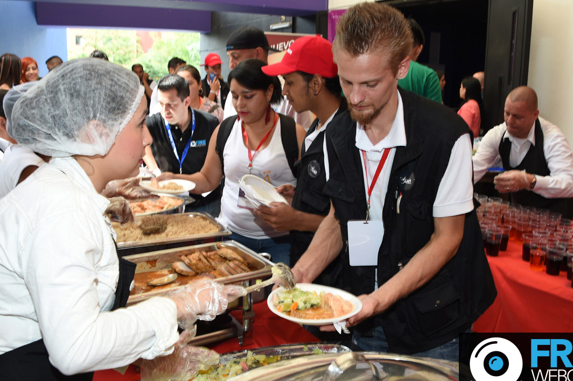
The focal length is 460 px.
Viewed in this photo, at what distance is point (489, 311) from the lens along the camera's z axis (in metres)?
2.46

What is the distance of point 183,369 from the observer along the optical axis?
1223 millimetres

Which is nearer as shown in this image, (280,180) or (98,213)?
(98,213)

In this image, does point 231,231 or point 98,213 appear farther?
point 231,231

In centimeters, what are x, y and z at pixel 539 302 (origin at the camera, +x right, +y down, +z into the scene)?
(118, 52, 217)

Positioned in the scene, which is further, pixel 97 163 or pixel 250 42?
pixel 250 42

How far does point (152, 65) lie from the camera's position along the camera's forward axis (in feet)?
58.8

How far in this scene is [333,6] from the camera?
742cm

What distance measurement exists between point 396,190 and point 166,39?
18698mm

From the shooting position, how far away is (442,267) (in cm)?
145

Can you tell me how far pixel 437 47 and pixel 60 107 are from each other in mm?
9545

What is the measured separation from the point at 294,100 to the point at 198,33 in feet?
34.2

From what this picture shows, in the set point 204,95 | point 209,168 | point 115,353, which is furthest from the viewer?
point 204,95

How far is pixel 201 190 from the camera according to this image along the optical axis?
9.88ft

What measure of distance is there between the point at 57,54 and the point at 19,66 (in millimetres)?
10535

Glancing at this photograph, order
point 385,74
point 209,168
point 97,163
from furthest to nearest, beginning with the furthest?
1. point 209,168
2. point 385,74
3. point 97,163

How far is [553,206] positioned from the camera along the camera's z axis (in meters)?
3.10

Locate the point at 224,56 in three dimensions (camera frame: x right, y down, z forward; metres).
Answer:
(-1.50, -3.24, 11.00)

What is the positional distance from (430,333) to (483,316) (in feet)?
3.97

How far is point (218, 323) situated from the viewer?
1529 millimetres

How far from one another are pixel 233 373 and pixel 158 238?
1.16m

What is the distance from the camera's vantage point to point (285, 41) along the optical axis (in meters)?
7.10

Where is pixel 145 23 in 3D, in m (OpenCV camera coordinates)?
(-3.02, -3.56, 9.72)
